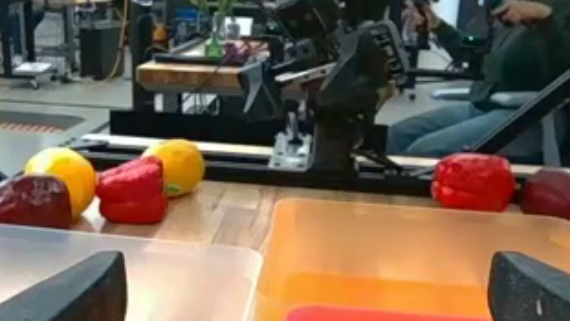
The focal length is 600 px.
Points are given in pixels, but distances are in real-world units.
the spot at pixel column 88, row 21 to the spot at pixel column 525, row 178 straight line ... 5375 mm
the spot at pixel column 48, row 261 camera range ... 507 mm
the spot at pixel column 525, row 178 camera depth ... 728 mm
the spot at pixel column 294, row 158 depth value ... 817 mm
the spot at pixel column 213, row 197 z distance from camera ... 713 mm
dist the spot at pixel column 303, row 182 to the spot at pixel column 325, row 166 ... 36 mm
